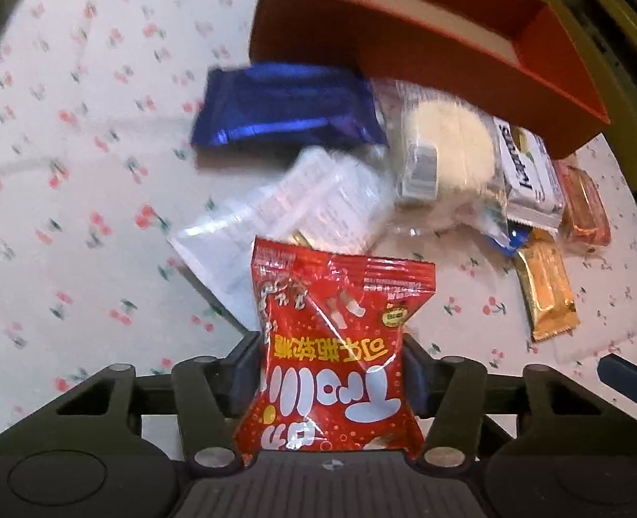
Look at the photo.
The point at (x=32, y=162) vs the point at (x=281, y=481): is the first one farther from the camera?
yes

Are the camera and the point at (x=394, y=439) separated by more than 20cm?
no

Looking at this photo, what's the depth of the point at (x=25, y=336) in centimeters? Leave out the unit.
14.3

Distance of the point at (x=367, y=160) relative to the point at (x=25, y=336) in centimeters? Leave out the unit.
19.7

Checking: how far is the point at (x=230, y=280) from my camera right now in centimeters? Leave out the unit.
16.7

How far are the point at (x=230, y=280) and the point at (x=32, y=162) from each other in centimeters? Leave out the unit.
13.6

